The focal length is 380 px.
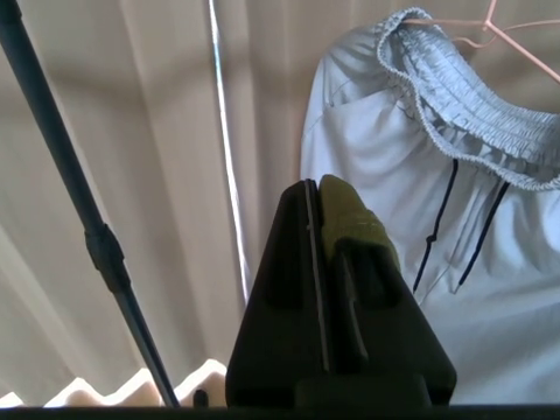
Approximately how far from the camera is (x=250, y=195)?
68.6cm

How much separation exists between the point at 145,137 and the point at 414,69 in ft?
1.45

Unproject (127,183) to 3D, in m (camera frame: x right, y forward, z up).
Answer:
(-0.265, 0.667, 0.046)

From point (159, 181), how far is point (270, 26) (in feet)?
1.09

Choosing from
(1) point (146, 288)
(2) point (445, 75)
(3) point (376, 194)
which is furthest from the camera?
(1) point (146, 288)

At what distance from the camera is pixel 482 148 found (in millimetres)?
344

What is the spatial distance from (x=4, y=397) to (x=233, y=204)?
880 mm

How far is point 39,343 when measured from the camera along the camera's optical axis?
94.2cm

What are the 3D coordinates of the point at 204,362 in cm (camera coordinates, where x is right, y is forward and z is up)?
(-21.9, 111.0, -44.4)

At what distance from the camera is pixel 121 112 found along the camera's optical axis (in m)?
0.59

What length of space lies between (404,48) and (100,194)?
1.714 feet

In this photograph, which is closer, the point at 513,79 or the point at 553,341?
the point at 553,341

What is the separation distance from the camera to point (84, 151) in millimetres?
593

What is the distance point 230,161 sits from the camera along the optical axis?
0.64 m

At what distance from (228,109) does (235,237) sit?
27.0 cm

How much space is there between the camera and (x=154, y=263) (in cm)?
79.9

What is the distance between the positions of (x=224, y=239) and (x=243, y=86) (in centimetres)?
31.3

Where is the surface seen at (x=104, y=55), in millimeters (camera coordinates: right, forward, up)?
(-247, 538, 218)

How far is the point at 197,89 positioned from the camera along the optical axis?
1.836 feet

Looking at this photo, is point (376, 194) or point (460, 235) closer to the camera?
point (460, 235)

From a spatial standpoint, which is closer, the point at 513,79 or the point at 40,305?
the point at 513,79

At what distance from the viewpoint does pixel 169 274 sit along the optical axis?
842 millimetres

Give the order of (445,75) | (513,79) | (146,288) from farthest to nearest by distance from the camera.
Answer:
(146,288)
(513,79)
(445,75)
